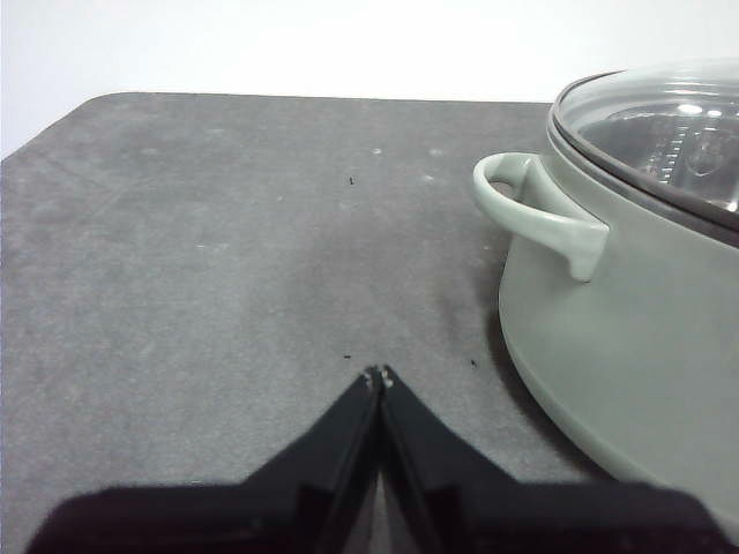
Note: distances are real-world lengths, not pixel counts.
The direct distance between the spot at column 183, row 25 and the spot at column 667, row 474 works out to 28.0 inches.
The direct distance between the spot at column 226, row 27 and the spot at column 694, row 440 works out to 27.1 inches.
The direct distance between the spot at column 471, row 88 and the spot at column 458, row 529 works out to 29.4 inches.
